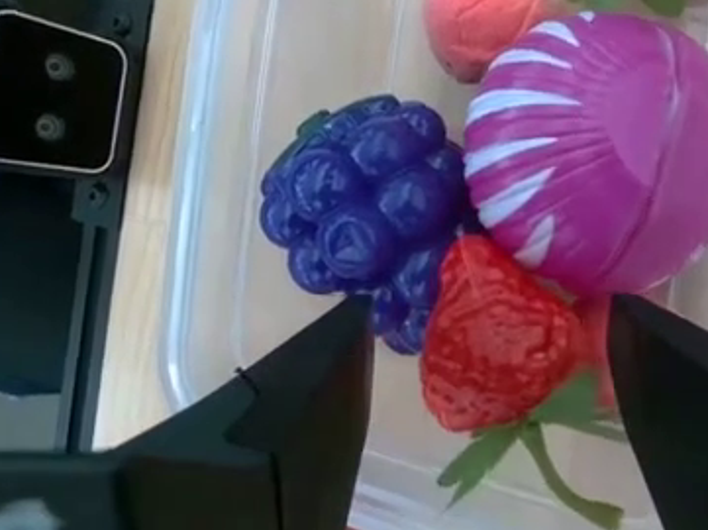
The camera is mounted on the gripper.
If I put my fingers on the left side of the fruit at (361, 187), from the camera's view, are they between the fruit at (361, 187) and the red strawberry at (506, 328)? no
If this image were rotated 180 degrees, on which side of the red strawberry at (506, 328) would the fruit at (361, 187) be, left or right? right
